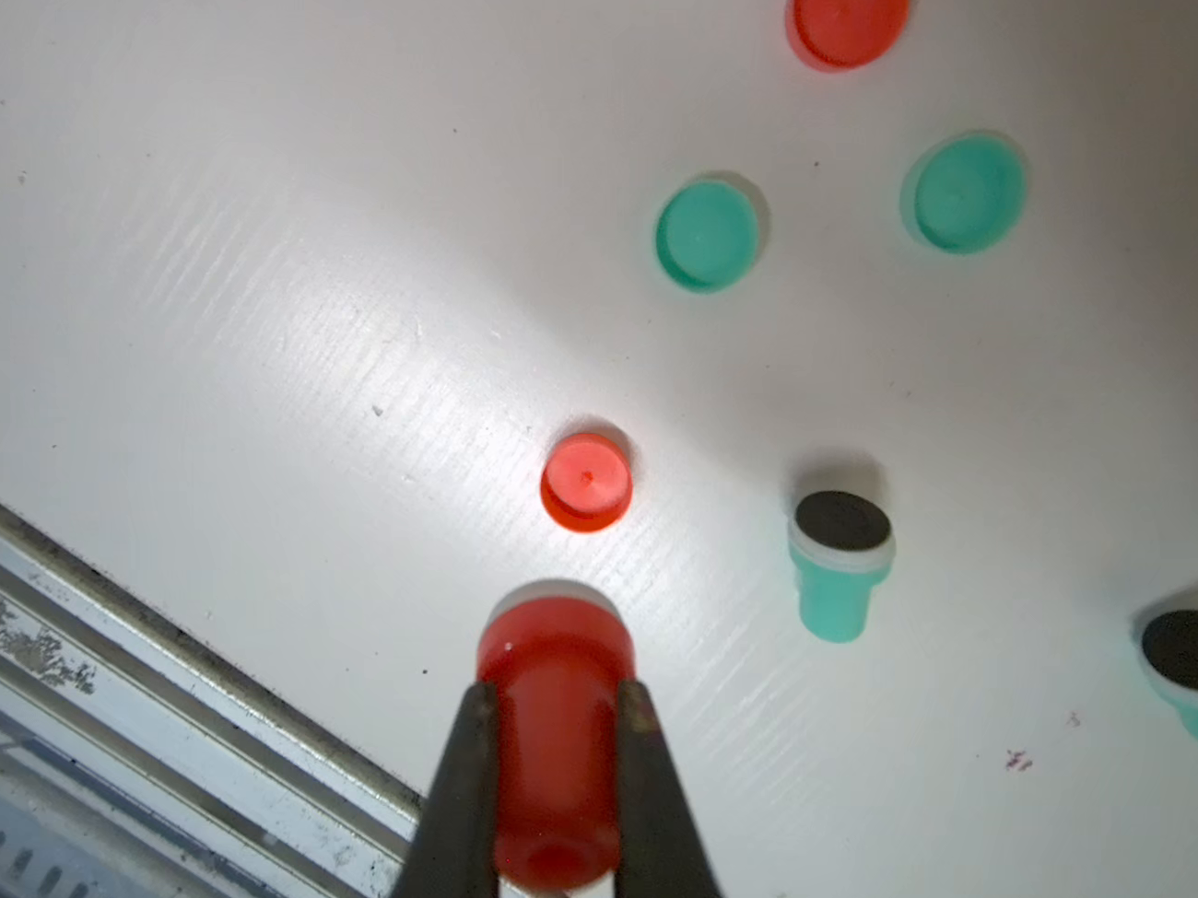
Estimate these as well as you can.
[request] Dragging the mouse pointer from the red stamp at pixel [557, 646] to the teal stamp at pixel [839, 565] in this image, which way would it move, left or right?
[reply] Right
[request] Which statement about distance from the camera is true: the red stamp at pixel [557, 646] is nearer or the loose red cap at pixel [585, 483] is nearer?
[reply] The red stamp is nearer
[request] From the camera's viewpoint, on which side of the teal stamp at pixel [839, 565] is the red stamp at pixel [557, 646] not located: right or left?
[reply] Right
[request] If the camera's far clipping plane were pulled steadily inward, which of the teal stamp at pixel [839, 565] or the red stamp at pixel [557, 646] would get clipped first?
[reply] The teal stamp
